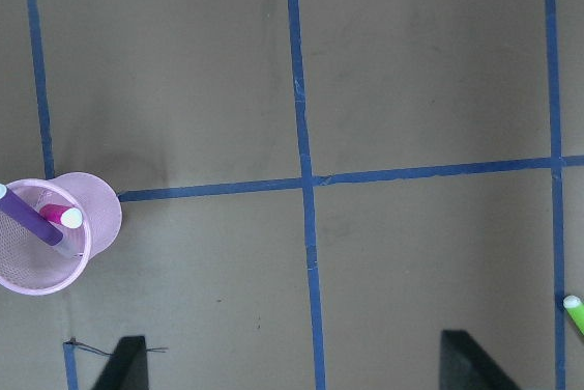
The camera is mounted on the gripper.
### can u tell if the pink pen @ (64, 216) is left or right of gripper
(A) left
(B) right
(A) left

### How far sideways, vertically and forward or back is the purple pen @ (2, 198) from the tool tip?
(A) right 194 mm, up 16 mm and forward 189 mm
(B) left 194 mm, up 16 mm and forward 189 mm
(B) left 194 mm, up 16 mm and forward 189 mm

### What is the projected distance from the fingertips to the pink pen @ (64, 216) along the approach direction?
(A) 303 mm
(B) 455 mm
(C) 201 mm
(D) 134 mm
(C) 201 mm

